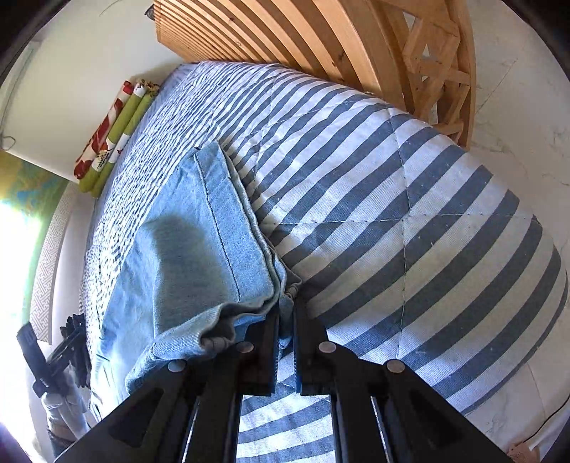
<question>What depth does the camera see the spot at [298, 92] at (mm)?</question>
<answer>170 mm from the camera.</answer>
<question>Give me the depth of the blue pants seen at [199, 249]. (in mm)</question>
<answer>The camera is 172 mm from the blue pants seen at [199, 249].</answer>
